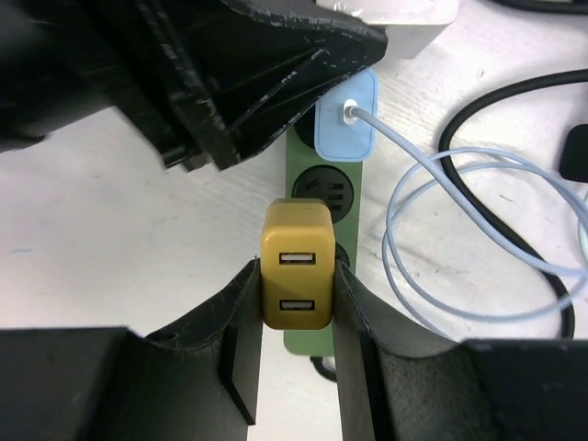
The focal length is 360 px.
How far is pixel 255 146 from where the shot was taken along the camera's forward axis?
0.144m

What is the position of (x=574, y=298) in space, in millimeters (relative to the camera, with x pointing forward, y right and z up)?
(255, 195, -51)

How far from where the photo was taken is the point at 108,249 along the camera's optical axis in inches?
10.43

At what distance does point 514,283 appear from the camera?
254 mm

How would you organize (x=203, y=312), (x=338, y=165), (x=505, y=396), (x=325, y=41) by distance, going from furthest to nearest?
1. (x=338, y=165)
2. (x=325, y=41)
3. (x=203, y=312)
4. (x=505, y=396)

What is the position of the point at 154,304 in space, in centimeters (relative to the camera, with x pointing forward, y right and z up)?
(27.5, -11.2, -6.0)

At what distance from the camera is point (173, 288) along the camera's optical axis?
10.62 inches

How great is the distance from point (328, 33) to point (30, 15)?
8.5cm

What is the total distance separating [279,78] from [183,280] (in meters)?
0.184

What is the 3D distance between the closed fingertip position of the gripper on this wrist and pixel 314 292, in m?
0.044

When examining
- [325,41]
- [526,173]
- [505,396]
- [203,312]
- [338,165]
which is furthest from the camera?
[526,173]

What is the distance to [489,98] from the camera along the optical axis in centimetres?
21.3

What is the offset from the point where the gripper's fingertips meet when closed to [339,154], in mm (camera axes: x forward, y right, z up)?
(20, 19, 51)

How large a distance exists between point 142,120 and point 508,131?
217 millimetres

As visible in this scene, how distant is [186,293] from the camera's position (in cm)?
27.0

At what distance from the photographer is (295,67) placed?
5.13 inches

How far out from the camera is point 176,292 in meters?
0.271

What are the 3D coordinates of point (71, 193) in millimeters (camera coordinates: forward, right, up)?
(255, -164, 23)

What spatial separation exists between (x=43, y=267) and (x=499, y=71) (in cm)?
34.6

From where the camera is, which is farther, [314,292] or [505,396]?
[314,292]

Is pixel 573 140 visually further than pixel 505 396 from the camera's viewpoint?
Yes

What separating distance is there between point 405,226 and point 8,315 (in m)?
0.316

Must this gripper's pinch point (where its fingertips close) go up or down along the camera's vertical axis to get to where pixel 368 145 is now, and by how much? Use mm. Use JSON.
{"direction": "up", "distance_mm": 55}

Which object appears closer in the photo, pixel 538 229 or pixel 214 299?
pixel 214 299

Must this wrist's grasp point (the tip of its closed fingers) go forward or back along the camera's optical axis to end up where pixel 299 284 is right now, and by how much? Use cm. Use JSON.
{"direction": "back", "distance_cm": 2.2}

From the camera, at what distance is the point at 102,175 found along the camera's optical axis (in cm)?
25.1

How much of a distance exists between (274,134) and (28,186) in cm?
21.5
